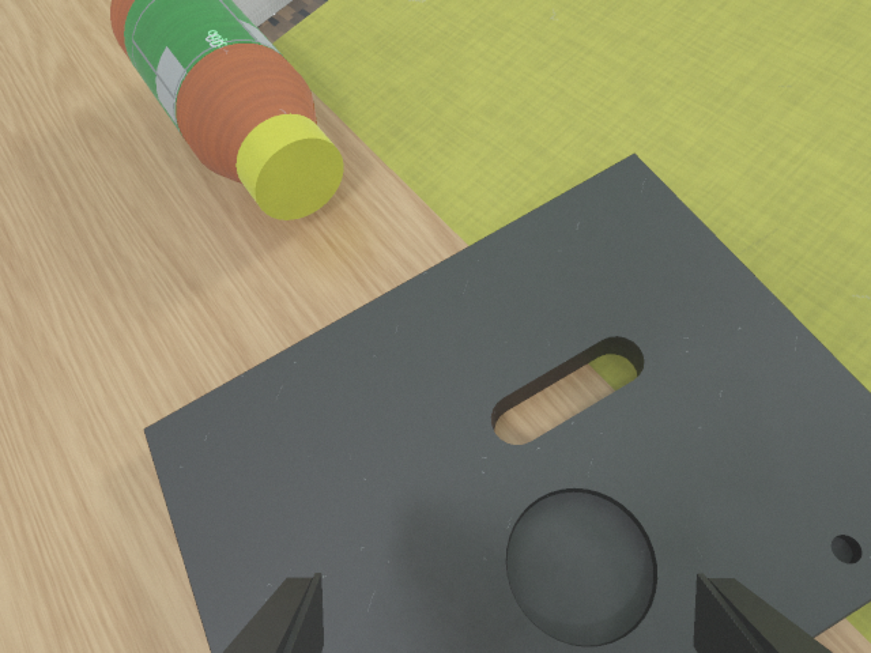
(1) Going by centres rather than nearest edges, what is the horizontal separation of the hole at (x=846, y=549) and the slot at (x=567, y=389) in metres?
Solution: Approximately 0.067 meters
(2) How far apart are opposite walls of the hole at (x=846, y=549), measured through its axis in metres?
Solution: Approximately 0.006 meters
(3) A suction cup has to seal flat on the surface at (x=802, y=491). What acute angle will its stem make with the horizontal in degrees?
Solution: Approximately 90°
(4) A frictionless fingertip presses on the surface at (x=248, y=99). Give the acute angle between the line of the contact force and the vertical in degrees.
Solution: Approximately 23°
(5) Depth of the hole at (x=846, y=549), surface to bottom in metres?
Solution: Approximately 0.004 meters
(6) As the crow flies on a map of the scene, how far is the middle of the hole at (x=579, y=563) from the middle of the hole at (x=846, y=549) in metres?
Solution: Approximately 0.056 meters
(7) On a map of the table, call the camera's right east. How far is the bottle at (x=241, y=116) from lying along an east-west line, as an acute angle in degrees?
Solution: Approximately 55°
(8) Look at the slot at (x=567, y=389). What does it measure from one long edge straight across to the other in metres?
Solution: Approximately 0.013 meters
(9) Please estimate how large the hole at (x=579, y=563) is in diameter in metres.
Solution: Approximately 0.033 meters
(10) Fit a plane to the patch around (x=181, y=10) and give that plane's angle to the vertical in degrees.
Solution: Approximately 84°
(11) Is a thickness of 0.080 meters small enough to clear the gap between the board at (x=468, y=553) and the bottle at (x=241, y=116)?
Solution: No
